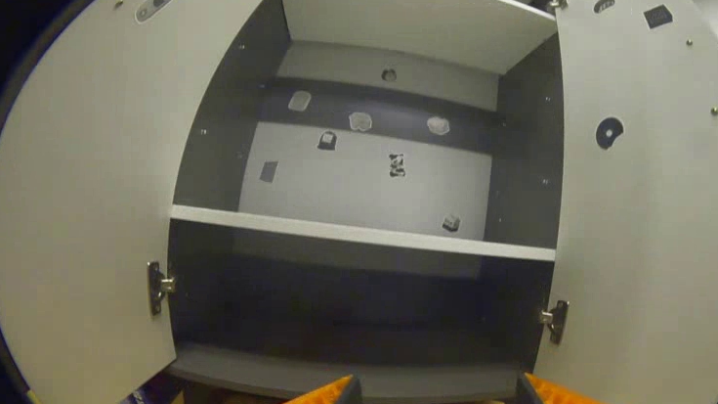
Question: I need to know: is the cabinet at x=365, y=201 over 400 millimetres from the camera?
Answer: Yep

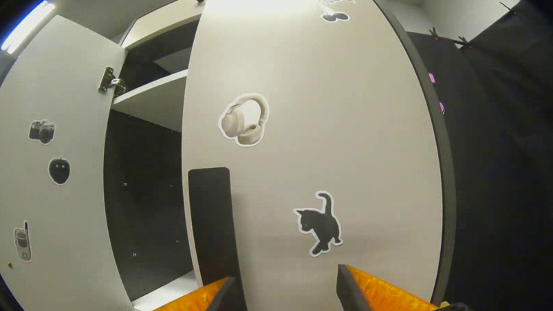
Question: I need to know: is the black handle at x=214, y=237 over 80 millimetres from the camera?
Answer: Yep

